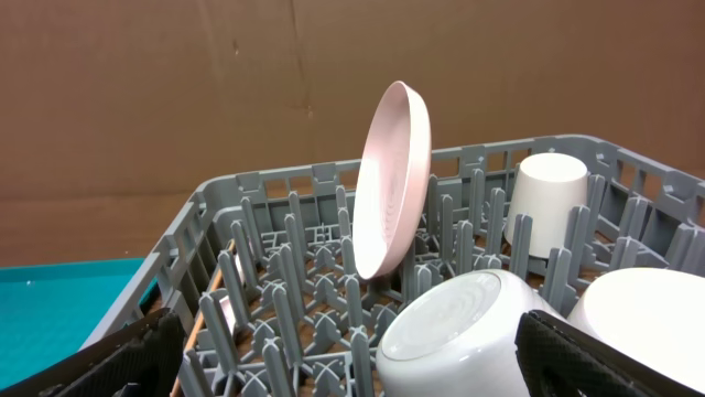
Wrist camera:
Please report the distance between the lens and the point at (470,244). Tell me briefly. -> The range from the camera to the point at (470,244) is 33.3cm.
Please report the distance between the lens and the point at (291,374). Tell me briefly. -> The range from the camera to the point at (291,374) is 28.1cm.
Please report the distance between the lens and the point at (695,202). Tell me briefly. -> The range from the camera to the point at (695,202) is 32.3cm.
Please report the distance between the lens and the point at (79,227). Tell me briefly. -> The range from the camera to the point at (79,227) is 58.8cm.
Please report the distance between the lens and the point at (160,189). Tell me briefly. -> The range from the camera to the point at (160,189) is 69.0cm.
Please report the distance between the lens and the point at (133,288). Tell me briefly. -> The range from the camera to the point at (133,288) is 25.7cm.
